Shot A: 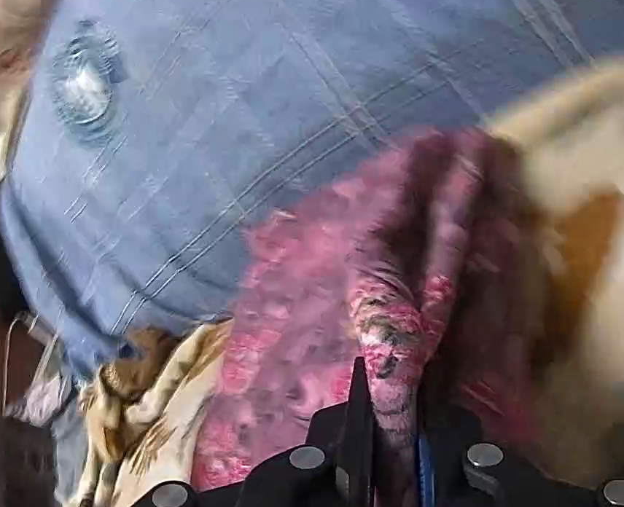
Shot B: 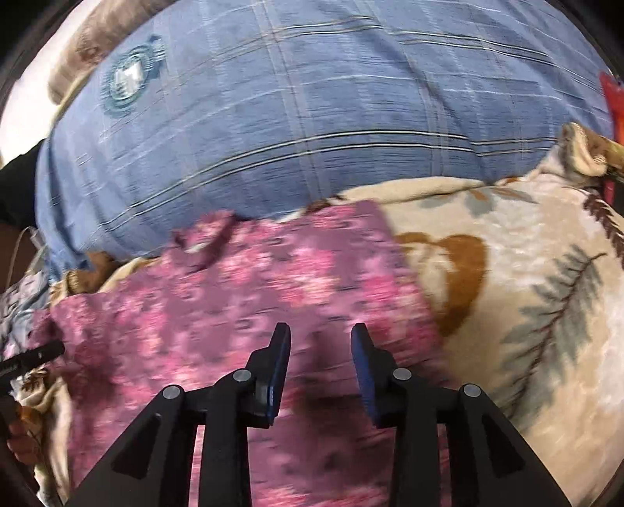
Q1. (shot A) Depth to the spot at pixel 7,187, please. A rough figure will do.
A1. The depth of the spot at pixel 7,187 is 24 inches.

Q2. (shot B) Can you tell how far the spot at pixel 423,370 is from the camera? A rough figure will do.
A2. Seen from the camera, the spot at pixel 423,370 lies at a depth of 4 inches.

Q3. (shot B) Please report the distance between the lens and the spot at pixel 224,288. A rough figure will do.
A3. Measured from the camera, the spot at pixel 224,288 is 9 inches away.

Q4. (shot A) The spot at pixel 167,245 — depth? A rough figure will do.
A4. The spot at pixel 167,245 sits 19 inches from the camera.

